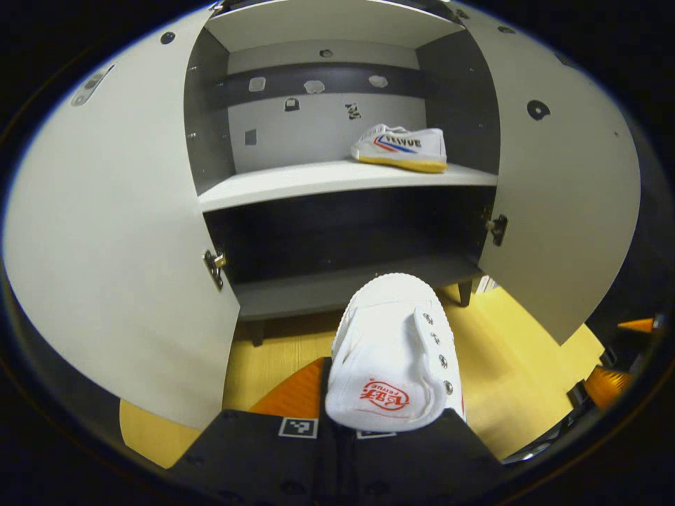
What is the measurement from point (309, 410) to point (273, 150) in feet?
1.768

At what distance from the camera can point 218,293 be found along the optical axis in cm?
26.3

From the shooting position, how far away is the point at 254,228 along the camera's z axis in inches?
20.62

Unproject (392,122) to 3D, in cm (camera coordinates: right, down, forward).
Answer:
(13.7, -36.6, 45.6)

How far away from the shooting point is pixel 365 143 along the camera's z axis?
0.374 m

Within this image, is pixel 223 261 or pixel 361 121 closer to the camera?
pixel 223 261

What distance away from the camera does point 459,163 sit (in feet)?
1.269

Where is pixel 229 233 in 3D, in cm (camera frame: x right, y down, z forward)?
(-19.0, -3.9, 36.2)

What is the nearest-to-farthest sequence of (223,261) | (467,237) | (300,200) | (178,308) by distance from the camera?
(178,308) < (223,261) < (467,237) < (300,200)

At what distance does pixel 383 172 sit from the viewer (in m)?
0.295

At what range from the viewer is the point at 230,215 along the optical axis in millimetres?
383

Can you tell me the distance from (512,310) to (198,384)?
23.65 inches

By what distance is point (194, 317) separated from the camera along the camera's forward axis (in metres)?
0.193

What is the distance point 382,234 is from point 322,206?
160 mm

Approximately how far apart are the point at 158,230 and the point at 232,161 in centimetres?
35.9

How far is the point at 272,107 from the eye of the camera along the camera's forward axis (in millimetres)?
398

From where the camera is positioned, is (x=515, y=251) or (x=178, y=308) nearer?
(x=178, y=308)

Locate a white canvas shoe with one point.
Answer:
(391, 351)
